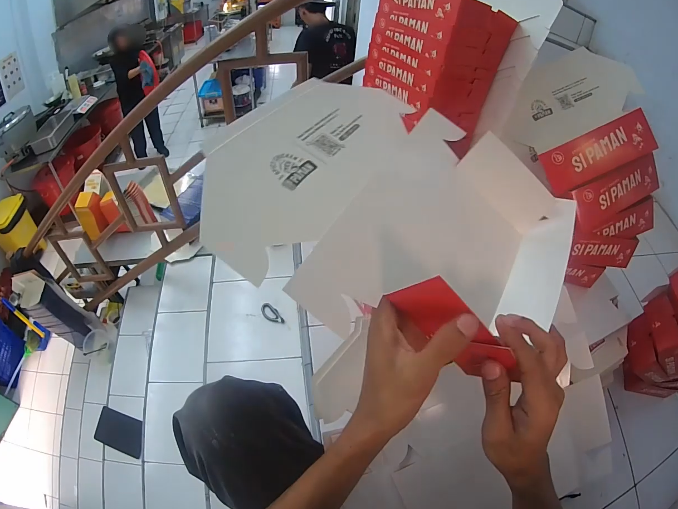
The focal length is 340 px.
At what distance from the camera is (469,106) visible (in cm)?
44.8

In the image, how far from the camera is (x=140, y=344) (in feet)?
4.115

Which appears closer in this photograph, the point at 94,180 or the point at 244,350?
the point at 244,350

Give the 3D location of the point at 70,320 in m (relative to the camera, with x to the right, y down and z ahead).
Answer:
(-1.406, 0.321, 1.354)

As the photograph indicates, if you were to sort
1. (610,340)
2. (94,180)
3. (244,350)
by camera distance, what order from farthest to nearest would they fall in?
1. (94,180)
2. (244,350)
3. (610,340)

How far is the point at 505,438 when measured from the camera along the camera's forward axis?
20.1 cm

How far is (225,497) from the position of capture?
10.53 inches

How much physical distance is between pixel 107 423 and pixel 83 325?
61.0 centimetres

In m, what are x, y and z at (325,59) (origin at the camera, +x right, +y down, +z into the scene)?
(-0.086, -1.143, 1.768)

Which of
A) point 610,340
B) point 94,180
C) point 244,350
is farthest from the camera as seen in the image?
point 94,180

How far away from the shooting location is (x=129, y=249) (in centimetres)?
134.9

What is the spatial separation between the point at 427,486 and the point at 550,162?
0.433 m

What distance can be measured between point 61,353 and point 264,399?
240.1 centimetres

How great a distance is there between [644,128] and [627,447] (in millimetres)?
622

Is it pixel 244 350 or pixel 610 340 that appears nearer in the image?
pixel 610 340

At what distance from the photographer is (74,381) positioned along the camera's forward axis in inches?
56.40

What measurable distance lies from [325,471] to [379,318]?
130mm

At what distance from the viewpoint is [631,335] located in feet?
1.594

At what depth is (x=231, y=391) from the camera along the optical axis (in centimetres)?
28.8

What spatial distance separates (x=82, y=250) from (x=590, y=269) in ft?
6.327

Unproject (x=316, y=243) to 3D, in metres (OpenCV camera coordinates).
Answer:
(-0.015, -0.008, 0.235)

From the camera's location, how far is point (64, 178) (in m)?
2.103
